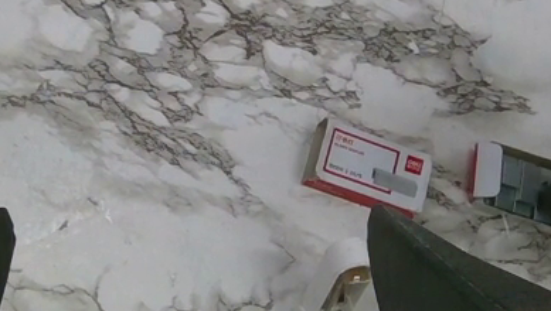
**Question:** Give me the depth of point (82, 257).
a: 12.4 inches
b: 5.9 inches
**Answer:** a

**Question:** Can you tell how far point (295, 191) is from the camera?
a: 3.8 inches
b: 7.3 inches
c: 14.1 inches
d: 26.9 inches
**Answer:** c

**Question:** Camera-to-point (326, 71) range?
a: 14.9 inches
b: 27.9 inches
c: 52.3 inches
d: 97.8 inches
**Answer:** a

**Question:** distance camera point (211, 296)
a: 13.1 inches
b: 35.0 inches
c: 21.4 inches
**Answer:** a

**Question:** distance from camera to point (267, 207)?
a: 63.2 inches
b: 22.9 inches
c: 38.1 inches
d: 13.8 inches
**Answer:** d

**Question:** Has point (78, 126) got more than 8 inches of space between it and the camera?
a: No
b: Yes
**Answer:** b

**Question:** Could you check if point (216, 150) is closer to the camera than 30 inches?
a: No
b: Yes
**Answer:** b

